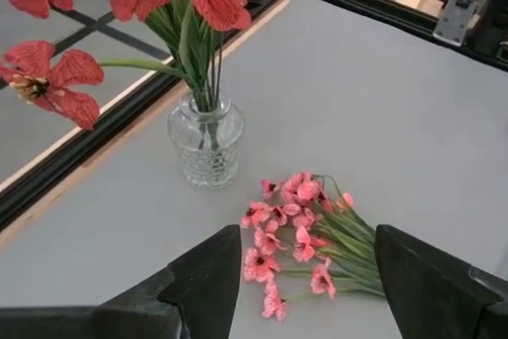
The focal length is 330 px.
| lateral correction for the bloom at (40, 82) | left |
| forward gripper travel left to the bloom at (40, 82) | 0.014 m |
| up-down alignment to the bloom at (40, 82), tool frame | up by 0.051 m |
